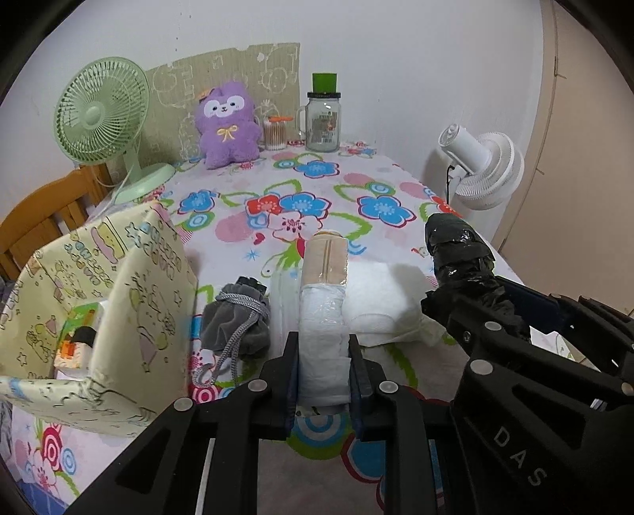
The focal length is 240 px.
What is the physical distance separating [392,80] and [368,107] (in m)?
0.12

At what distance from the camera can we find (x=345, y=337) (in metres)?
0.10

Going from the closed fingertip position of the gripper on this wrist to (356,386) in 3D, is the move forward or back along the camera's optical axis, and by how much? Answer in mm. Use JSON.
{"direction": "back", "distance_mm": 50}

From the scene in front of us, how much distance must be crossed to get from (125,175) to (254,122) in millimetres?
400

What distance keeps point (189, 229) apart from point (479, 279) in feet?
1.07

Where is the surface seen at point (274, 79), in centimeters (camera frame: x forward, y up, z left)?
(44.7, 48.8, 11.2)

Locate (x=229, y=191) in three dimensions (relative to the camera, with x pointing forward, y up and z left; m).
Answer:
(0.362, 0.139, 0.147)

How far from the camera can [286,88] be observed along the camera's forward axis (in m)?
0.47

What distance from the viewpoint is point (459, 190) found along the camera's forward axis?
0.64m

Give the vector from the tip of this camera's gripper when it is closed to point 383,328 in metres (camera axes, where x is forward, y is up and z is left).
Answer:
(0.034, -0.001, -0.045)

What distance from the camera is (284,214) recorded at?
0.31m

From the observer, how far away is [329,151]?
0.49 meters

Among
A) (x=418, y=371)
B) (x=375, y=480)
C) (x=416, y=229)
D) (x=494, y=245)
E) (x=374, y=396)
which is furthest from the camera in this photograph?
(x=494, y=245)

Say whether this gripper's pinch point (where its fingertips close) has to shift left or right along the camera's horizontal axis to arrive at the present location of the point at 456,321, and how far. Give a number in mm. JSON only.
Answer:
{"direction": "right", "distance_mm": 59}

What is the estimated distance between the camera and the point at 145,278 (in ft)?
0.39

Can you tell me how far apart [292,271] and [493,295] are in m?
0.18

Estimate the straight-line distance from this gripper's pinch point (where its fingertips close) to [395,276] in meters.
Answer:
0.09

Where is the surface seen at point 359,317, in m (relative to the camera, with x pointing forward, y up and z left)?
(0.166, -0.028, -0.028)

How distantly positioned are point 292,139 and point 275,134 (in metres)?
0.07

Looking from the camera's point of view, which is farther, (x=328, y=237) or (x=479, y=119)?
(x=479, y=119)

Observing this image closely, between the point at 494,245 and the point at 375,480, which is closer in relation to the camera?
the point at 375,480

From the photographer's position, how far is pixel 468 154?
0.54 metres

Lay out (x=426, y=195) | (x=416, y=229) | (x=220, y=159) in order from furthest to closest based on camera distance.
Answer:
(x=220, y=159) > (x=426, y=195) > (x=416, y=229)

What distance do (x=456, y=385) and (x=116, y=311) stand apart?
8.83 inches

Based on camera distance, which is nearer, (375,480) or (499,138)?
(375,480)

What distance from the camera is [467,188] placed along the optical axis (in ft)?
2.00

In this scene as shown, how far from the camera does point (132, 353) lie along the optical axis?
8.9cm
